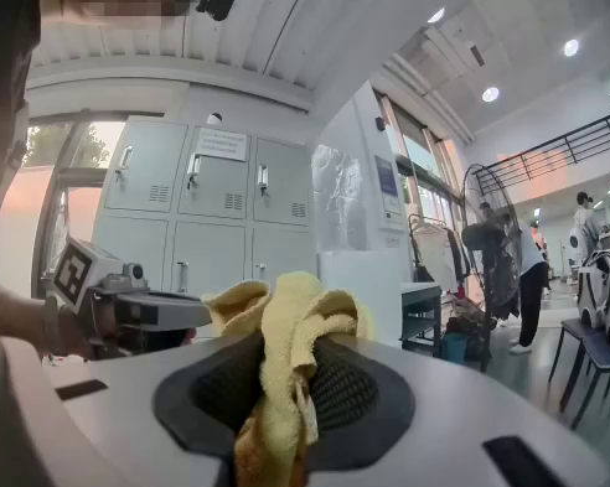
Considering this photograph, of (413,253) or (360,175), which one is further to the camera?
(413,253)

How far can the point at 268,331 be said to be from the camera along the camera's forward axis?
9.7 cm

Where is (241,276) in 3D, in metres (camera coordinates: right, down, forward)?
(-0.241, 0.128, 0.677)

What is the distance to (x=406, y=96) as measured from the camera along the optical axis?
287.9cm

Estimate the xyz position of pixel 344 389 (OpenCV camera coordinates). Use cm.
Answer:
(1.8, 6.5, 7.1)

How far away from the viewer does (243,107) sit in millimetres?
1289

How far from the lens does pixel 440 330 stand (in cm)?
133.3

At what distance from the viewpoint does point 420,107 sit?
3.06 m

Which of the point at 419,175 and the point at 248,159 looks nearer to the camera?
the point at 248,159

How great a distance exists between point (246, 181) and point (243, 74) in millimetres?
1280

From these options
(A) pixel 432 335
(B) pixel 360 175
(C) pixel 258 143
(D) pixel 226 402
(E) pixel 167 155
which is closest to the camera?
(D) pixel 226 402

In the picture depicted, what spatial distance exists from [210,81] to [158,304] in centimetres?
179.9

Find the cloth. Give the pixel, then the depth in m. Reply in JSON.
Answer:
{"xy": [278, 338], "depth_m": 0.095}

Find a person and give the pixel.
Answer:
[526,272]

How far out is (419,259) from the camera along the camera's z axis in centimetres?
183.4

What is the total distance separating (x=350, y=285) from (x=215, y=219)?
63.9cm

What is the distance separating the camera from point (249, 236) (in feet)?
2.36

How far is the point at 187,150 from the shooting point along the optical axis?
0.65 m

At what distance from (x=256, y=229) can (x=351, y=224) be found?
590mm
